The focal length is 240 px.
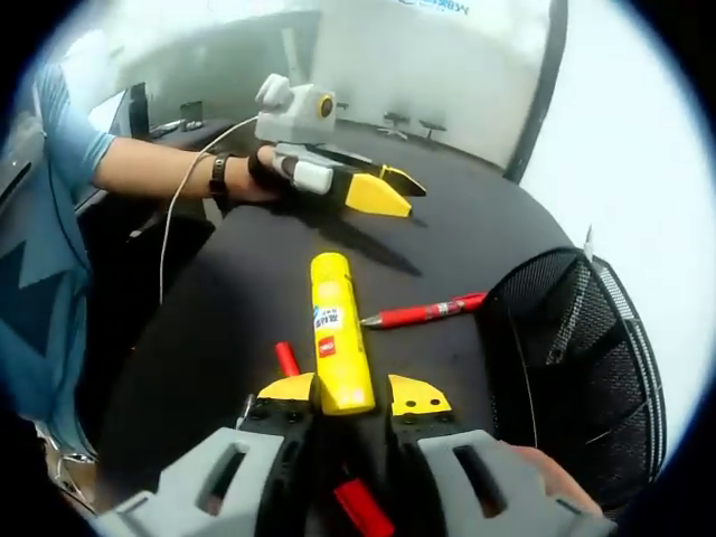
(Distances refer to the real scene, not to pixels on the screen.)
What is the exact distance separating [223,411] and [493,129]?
89.9cm

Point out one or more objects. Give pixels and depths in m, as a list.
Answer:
- black worktop [224,326]: 0.146 m

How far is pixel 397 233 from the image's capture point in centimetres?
26.4

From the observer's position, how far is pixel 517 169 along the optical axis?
2.064 feet

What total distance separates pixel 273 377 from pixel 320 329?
4.4cm

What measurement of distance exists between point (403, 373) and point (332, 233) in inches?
6.07

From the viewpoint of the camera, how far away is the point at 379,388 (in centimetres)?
13.6

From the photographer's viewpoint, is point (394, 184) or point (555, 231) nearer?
point (394, 184)

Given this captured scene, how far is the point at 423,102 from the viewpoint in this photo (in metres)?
0.581

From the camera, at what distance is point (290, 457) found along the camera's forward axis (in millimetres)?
48

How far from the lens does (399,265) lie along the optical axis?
0.224 meters

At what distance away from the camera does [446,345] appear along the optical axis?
16.7 centimetres

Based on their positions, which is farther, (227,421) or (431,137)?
(431,137)

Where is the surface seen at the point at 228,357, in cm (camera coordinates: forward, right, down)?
(13.1, -8.3, 5.9)

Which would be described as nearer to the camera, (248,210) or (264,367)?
(264,367)

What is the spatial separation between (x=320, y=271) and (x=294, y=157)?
10.6 centimetres

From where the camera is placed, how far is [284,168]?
0.636 feet

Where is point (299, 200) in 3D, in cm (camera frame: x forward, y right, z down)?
(28.0, -7.0, -8.2)
